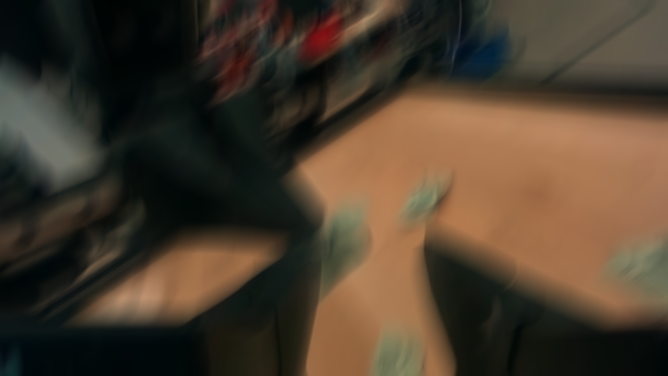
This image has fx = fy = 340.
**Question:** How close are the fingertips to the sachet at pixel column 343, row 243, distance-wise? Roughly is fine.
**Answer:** The gap is 12mm.

